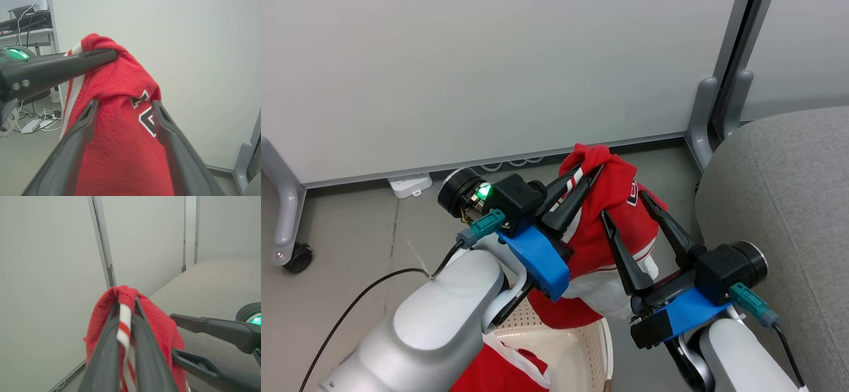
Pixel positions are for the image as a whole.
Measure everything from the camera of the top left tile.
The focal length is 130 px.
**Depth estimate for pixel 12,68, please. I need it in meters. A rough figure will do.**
approx. 0.07 m

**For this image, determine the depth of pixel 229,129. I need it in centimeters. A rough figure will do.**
approx. 57 cm

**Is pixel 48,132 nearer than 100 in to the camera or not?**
yes

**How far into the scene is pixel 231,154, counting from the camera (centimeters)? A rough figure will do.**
approx. 60 cm

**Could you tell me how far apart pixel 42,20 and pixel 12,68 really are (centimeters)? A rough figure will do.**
approx. 94 cm

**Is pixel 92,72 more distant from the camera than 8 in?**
no

